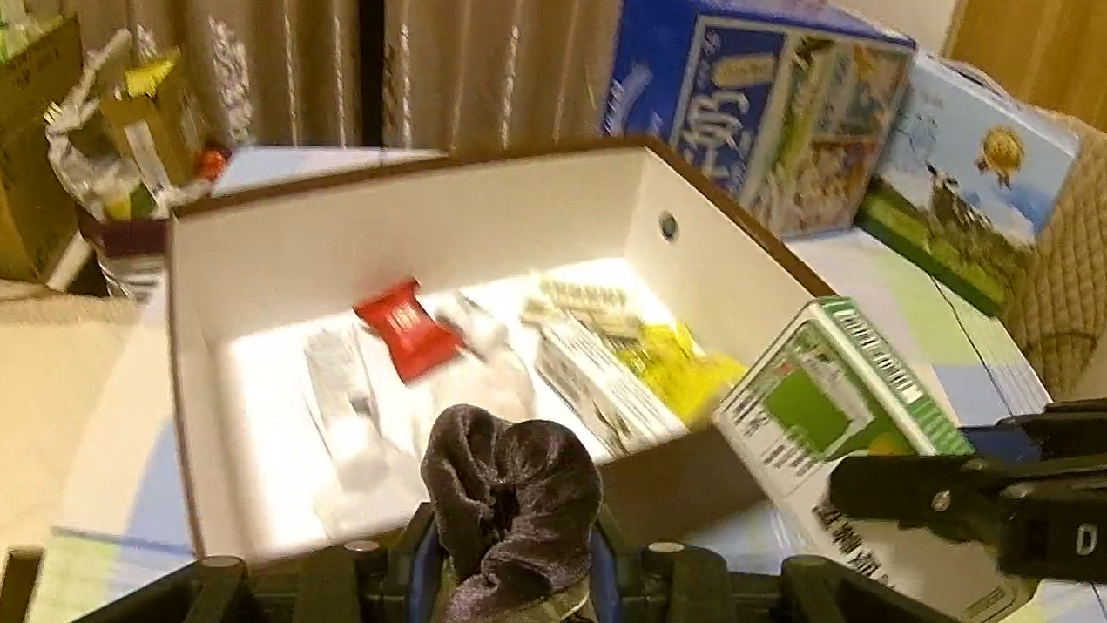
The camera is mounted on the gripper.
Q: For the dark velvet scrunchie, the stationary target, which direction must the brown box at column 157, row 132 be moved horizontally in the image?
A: Right
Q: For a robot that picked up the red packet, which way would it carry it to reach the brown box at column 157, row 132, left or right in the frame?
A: Left
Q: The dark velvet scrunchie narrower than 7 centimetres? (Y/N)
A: Y
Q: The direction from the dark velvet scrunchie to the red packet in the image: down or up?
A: Up
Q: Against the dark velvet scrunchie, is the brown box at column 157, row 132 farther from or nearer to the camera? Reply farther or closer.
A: Farther
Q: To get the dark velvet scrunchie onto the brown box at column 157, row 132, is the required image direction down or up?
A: Up
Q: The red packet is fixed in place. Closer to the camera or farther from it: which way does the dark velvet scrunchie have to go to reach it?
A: Farther
